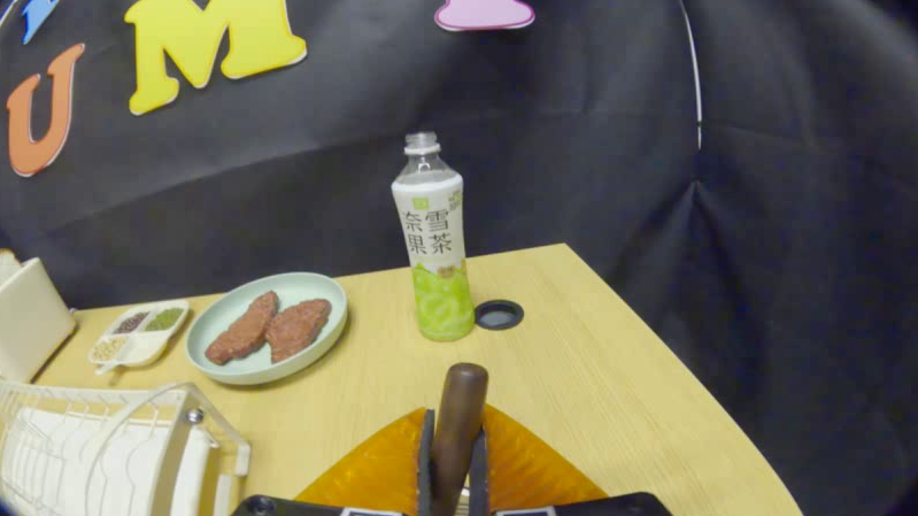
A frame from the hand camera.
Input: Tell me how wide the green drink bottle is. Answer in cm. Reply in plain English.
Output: Around 4.6 centimeters across.
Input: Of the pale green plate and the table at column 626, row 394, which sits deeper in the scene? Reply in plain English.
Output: The pale green plate lies farther out.
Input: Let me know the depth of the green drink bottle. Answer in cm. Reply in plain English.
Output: Its depth is about 28.3 centimeters.
